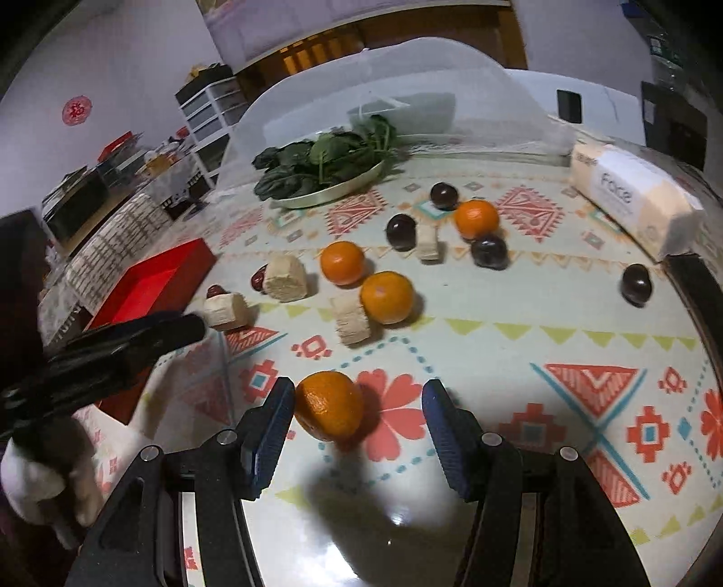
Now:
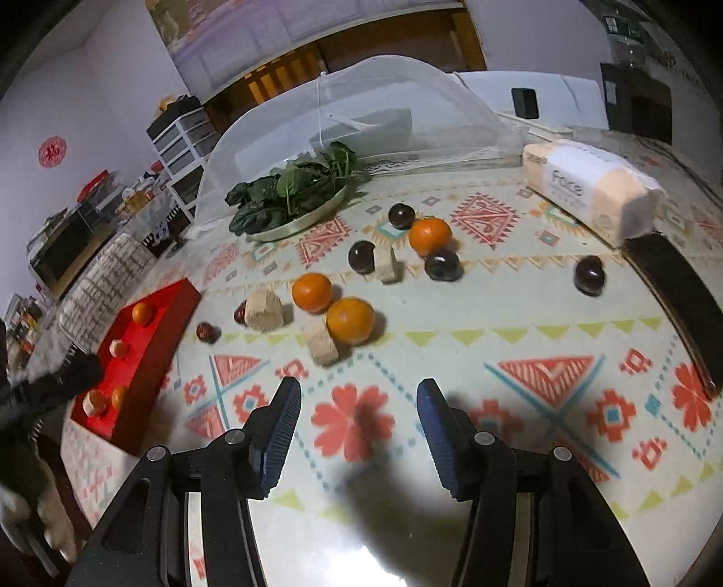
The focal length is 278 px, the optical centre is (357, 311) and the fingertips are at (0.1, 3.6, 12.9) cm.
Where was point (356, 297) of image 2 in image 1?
[395, 272]
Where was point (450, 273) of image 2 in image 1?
[498, 260]
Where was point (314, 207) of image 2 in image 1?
[348, 177]
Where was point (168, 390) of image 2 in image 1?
[169, 357]
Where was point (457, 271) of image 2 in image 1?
[505, 259]
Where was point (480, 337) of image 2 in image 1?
[526, 333]
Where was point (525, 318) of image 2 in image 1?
[572, 319]
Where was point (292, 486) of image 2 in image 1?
[299, 481]
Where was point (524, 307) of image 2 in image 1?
[571, 308]
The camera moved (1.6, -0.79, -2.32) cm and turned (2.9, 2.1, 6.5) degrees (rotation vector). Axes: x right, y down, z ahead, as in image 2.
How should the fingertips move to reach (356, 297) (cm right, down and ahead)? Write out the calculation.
In image 1: (395, 272)
Lens distortion: small
Without the rotation = (395, 272) rotated by (-2.9, -2.1, -6.5) degrees = (381, 283)
Disparity in x = 381 - 356 = 25 px
Pixels from centre = 381 - 357 = 24 px
Depth = (focal length * move right - pixels from centre * move ahead) / disparity = (278 * 1.6 - 24 * (-2.32)) / 25 = (444.8 - (-55.68)) / 25 = 500.48 / 25 = 20.0 cm
Right of the camera = (x - centre x) * depth / focal length = (356 - 357) * 20.0 / 278 = -0.1 cm
Down from the camera = (y - centre y) * depth / focal length = (297 - 311) * 20.0 / 278 = -1.0 cm
Offset = (right, down, depth) - fingertips = (-0.1, -1.0, 20.0) - (0.1, 3.6, 12.9) = (-0.2, -4.6, 7.1) cm
If I closed now, would that point be between the fingertips? no
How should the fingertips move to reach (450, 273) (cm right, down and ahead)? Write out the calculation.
In image 1: (498, 260)
Lens distortion: too large to triangulate
Depth by eye ≈ 20.1 cm
Right of the camera ≈ 7.0 cm
Down from the camera ≈ -2.9 cm
Offset = (right, down, depth) - fingertips = (7.0, -2.9, 20.1) - (0.1, 3.6, 12.9) = (6.9, -6.5, 7.2) cm
If I closed now, would that point be between the fingertips? no
